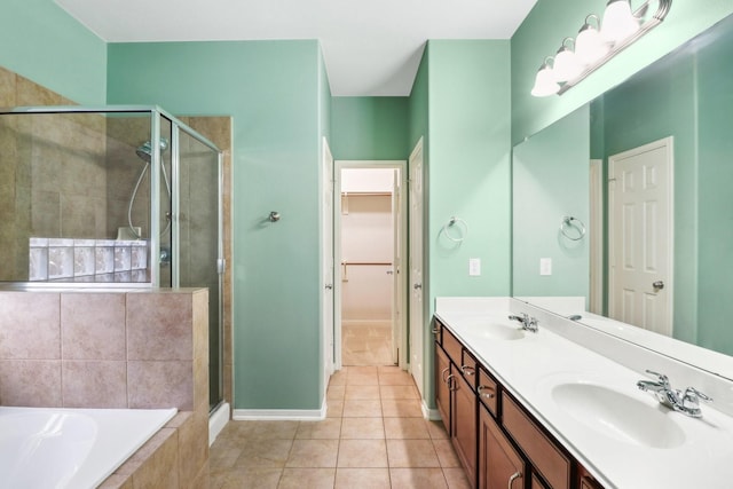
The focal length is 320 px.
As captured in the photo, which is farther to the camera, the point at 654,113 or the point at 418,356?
the point at 418,356

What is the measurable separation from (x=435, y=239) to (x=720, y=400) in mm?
1499

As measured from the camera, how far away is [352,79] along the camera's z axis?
2.86 meters

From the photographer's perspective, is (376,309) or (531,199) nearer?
(531,199)

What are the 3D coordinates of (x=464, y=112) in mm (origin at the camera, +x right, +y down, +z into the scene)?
(678, -913, 2244)

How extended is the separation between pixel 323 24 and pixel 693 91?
199 cm

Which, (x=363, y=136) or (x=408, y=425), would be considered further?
(x=363, y=136)

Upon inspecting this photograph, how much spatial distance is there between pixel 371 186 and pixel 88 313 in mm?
3772

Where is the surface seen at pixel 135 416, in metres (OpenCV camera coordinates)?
(-0.93, 0.69, 1.30)

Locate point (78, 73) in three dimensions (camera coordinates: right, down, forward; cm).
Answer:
(-192, -114, 216)

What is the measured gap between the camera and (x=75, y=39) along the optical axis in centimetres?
212

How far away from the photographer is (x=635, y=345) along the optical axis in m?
1.23

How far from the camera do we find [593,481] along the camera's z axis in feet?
2.41

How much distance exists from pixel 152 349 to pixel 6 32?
1917 mm

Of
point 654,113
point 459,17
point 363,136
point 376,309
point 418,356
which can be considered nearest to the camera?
point 654,113

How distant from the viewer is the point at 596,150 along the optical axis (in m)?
1.46

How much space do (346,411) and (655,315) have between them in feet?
6.57

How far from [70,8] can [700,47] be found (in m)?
3.20

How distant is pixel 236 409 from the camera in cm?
232

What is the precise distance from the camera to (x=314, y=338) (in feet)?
7.61

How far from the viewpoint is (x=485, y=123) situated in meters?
2.25

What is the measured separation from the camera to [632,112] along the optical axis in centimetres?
127

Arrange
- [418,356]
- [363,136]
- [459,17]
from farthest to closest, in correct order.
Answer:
[363,136] → [418,356] → [459,17]
